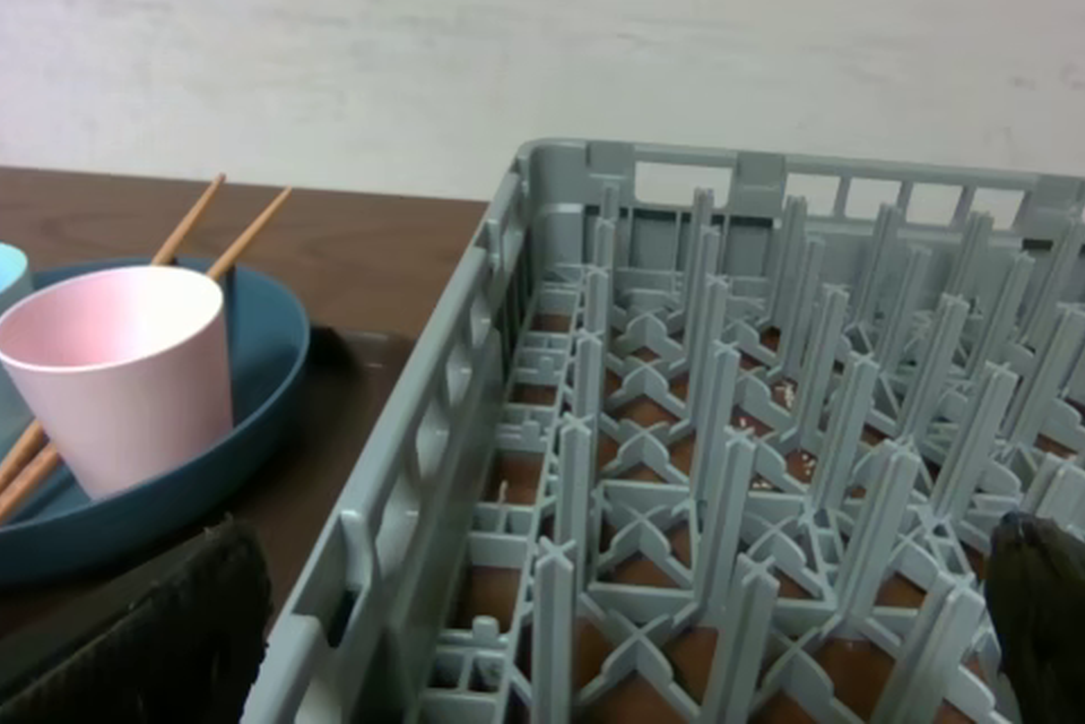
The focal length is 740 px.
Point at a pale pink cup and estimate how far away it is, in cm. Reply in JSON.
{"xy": [107, 342], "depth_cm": 30.2}
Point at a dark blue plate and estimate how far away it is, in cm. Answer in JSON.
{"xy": [66, 532], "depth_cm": 24.9}
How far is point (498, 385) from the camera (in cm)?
35.2
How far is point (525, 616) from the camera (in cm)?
26.3
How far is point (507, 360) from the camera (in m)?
0.37
